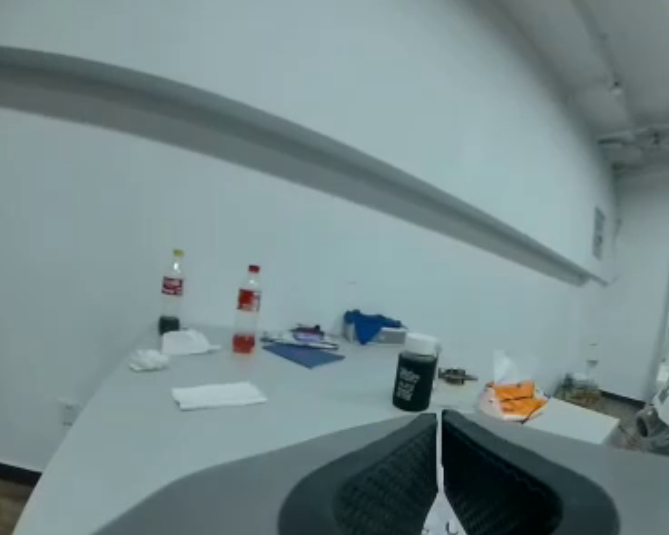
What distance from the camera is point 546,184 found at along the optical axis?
156.1 centimetres

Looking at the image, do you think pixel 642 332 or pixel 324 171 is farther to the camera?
pixel 642 332

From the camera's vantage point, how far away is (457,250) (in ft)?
4.785

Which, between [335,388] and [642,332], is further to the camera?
[642,332]

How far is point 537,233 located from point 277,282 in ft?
5.470

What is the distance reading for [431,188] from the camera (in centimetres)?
122.5

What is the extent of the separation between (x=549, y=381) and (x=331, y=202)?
2559 millimetres

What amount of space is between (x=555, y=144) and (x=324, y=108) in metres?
1.885

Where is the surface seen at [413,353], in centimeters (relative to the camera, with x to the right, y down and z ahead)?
(15.9, 18.4, 54.8)

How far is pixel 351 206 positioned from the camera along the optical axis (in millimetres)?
1219

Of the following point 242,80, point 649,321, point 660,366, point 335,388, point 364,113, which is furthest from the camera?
point 649,321

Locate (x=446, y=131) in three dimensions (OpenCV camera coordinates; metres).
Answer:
(0.513, -0.685, 1.207)

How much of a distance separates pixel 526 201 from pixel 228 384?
1844mm

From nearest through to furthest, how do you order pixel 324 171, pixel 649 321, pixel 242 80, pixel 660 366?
pixel 242 80 → pixel 324 171 → pixel 660 366 → pixel 649 321

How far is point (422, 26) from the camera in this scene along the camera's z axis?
44.15 inches

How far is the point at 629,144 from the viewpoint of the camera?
66.55 inches

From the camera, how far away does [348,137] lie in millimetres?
1038

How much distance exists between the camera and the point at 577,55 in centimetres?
131.5

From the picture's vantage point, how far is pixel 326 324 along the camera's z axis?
3.907 feet

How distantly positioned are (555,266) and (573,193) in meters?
0.691

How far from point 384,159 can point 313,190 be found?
31.8cm

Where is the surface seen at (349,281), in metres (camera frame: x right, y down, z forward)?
(0.066, 0.060, 1.225)

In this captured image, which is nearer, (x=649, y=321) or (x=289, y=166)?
(x=289, y=166)
